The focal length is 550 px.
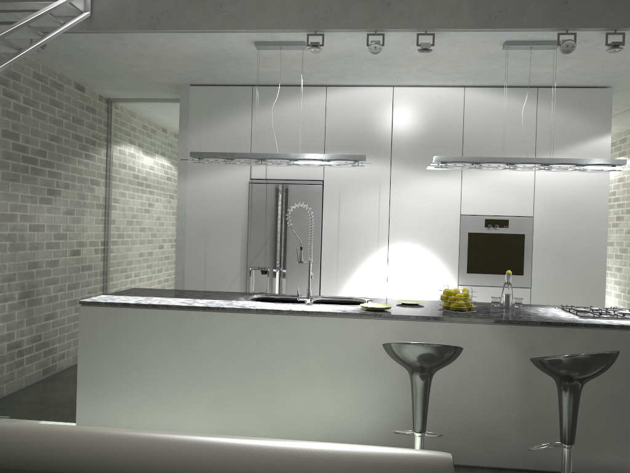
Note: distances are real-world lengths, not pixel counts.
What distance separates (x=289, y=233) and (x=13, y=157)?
8.45 ft

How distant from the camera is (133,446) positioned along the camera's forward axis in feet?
6.75

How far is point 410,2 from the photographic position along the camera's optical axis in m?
3.97

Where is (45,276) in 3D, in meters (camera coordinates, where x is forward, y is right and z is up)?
(5.27, -2.61, -0.38)

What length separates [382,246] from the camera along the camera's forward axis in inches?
216

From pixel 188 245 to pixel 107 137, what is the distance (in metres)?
1.85

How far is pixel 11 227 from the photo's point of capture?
475cm

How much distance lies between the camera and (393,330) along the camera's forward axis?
3.60 metres

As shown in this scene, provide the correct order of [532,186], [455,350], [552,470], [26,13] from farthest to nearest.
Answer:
[532,186] → [26,13] → [552,470] → [455,350]

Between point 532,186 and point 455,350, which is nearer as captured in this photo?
point 455,350

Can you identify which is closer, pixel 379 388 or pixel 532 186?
pixel 379 388

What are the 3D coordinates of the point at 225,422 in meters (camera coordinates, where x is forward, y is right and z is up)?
(3.71, -0.61, -1.26)

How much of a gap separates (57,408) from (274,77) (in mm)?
3525

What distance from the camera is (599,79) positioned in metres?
5.05

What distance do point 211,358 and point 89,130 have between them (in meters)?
3.53

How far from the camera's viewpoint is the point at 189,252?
568cm

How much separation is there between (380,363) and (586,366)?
125 centimetres

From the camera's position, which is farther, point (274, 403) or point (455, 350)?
point (274, 403)

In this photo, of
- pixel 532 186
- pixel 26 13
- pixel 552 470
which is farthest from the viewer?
pixel 532 186

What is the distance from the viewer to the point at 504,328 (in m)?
3.53

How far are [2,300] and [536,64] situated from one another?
500cm

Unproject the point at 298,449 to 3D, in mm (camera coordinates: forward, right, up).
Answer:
(2023, -63, -788)

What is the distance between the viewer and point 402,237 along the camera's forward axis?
5.47 m
